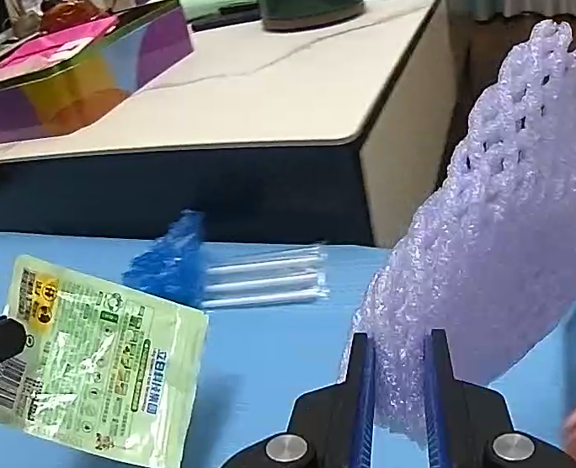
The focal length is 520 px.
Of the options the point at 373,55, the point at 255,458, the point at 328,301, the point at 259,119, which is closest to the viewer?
the point at 255,458

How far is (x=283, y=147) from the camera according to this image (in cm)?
36.7

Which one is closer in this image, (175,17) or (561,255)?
(561,255)

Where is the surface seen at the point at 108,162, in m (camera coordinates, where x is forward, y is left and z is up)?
(0.443, 0.163, 0.062)

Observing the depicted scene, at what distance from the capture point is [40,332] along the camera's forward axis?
259mm

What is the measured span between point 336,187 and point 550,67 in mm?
265

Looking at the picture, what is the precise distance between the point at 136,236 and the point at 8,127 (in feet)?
0.74

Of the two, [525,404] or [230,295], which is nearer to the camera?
[525,404]

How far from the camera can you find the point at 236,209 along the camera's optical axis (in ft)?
1.37

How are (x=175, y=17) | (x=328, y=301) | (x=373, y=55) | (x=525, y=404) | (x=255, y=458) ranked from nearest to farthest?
(x=255, y=458)
(x=525, y=404)
(x=328, y=301)
(x=373, y=55)
(x=175, y=17)

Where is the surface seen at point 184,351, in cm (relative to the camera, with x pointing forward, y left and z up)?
(28.9, 6.1, -6.6)

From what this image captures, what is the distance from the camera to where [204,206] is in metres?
0.43

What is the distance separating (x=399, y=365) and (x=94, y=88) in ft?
1.58

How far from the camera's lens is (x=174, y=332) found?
0.29 m

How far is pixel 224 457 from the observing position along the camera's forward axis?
0.28 metres

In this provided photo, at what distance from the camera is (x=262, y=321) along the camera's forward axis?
0.37 metres

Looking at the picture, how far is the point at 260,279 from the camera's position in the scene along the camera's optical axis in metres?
0.39

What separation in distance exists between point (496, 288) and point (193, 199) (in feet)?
1.12

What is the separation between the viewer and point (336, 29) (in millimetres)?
592

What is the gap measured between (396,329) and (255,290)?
271mm

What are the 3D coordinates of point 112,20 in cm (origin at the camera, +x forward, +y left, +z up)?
(55.7, 21.9, 24.7)

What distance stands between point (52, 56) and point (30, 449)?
1.259 ft

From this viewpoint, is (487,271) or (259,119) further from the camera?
(259,119)
